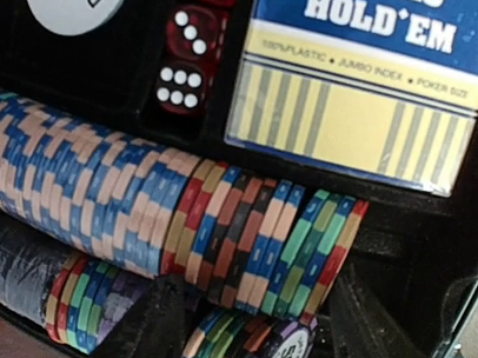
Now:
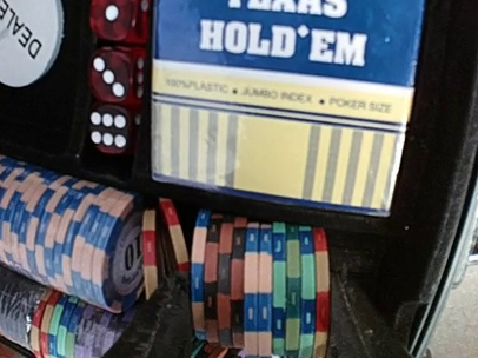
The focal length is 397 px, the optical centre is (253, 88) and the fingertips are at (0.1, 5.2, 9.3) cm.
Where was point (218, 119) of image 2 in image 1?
[309, 86]
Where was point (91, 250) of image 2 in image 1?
[155, 209]
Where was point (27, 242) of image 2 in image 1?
[74, 196]
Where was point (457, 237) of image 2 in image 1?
out of view
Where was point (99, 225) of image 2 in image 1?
[167, 183]
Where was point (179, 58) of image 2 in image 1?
[281, 21]
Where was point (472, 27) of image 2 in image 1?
out of view
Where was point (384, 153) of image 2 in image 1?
[456, 136]
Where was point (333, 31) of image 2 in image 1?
[429, 18]
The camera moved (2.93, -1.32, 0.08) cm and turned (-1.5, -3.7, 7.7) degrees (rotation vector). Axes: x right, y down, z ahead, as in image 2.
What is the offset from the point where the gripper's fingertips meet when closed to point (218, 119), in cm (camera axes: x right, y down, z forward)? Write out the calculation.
Same point in image 1: (309, 86)
Lens distortion: small
Without the rotation = (309, 86) rotated by (1.5, 3.7, -7.7) degrees = (334, 66)
Shift in x = 334 − 218 = 116 px
Pixels from centre = 334 − 253 = 81 px
Depth = (focal length × move right − pixels from centre × move ahead) ÷ shift = (397 × 2.93 − 81 × 0.08) ÷ 116 = (1163.21 − 6.48) ÷ 116 = 1156.73 ÷ 116 = 10.0 cm
Right of the camera = (x − centre x) × depth ÷ focal length = (218 − 253) × 10.0 ÷ 397 = -0.9 cm
Down from the camera = (y − centre y) × depth ÷ focal length = (119 − 88) × 10.0 ÷ 397 = 0.8 cm
From the fingertips = (right, down, depth) − fingertips = (-0.9, 0.8, 10.0) − (0.1, 5.2, 9.3) = (-1.0, -4.4, 0.7) cm
If I closed now, would that point be between the fingertips? no
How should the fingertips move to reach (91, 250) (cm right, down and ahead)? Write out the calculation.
Same point in image 1: (155, 209)
Lens distortion: too large to triangulate
Depth ≈ 9.4 cm
Right of the camera ≈ -4.3 cm
Down from the camera ≈ 4.3 cm
From the fingertips = (right, down, depth) − fingertips = (-4.3, 4.3, 9.4) − (0.1, 5.2, 9.3) = (-4.4, -0.9, 0.1) cm
If I closed now, would that point be between the fingertips? maybe
